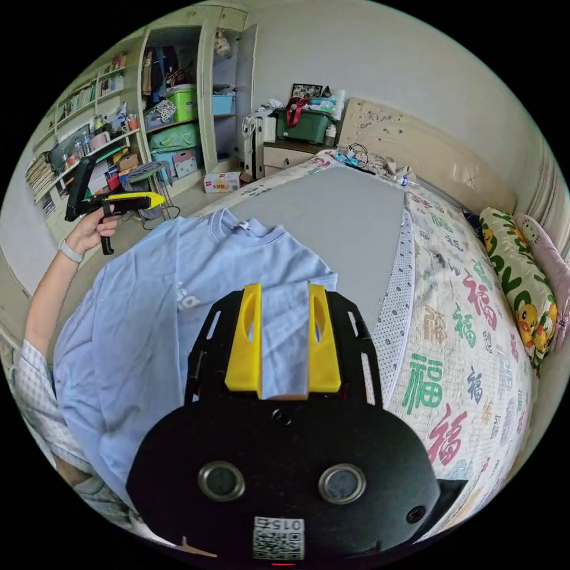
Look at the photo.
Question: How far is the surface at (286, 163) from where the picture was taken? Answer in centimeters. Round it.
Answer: 147 cm

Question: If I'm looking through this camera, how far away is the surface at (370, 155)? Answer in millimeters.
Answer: 1149 mm

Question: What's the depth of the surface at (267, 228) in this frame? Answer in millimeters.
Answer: 439 mm

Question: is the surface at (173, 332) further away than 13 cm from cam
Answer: Yes

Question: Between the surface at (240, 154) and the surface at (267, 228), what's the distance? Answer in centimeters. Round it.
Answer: 284 cm

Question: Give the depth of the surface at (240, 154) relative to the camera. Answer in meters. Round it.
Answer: 2.21 m

